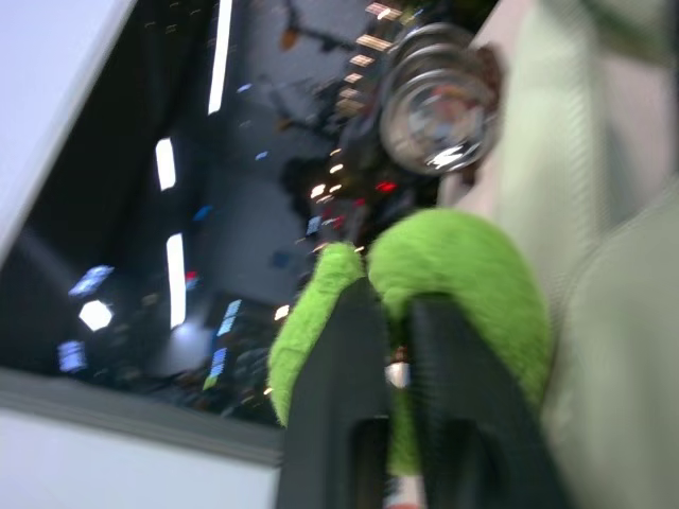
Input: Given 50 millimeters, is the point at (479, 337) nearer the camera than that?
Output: No.
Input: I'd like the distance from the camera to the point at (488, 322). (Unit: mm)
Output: Approximately 82 millimeters.
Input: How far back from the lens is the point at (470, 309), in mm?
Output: Approximately 82 millimeters.
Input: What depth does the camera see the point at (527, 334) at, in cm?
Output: Approximately 8.6 centimeters.
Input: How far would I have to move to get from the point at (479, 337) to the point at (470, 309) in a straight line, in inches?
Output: Approximately 0.4 inches.
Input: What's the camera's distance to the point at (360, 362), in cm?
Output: Approximately 6.8 centimeters.
